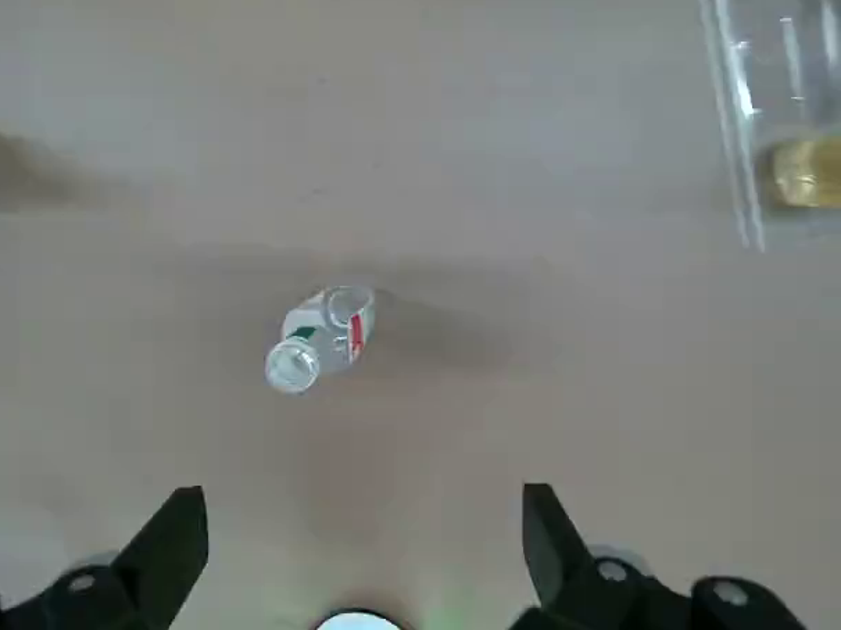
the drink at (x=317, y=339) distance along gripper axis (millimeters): 292
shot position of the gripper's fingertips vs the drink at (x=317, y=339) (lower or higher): lower
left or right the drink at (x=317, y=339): left
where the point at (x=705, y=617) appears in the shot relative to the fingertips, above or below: below
